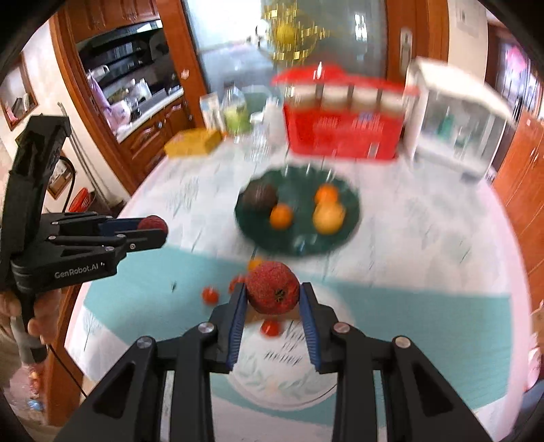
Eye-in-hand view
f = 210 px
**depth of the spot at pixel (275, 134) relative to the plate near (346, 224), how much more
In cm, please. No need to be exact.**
20 centimetres.

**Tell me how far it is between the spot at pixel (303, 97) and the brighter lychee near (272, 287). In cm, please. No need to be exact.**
41 centimetres.

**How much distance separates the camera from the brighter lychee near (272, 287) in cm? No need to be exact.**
11 centimetres.

